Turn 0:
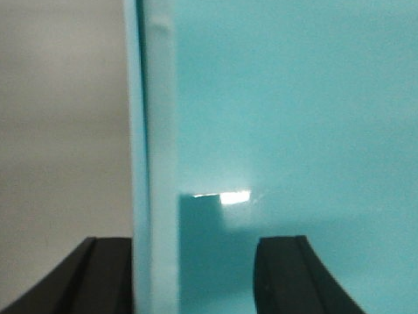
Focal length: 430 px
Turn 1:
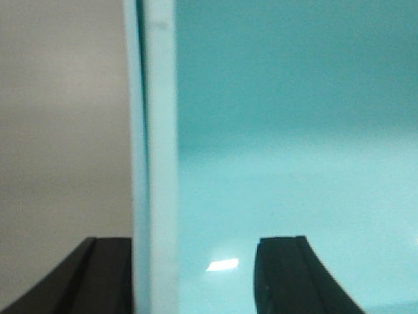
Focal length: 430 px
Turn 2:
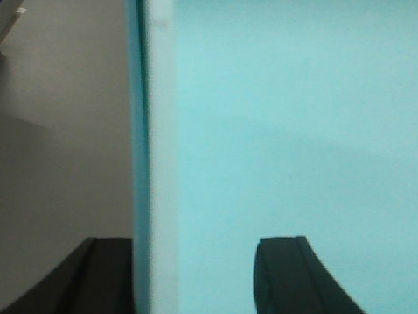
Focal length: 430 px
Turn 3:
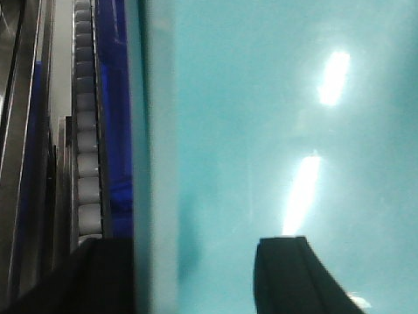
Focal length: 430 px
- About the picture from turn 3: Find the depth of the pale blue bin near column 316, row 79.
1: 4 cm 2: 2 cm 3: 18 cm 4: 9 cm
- 3
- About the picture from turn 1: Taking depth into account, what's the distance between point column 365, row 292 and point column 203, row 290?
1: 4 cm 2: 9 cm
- 2
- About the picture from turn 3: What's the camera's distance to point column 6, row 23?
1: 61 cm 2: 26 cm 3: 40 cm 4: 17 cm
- 1
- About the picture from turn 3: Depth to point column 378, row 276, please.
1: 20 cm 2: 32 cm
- 1
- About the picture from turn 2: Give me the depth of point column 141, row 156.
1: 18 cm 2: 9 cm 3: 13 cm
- 2
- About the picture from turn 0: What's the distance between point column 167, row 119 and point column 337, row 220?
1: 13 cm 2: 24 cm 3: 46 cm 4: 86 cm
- 1
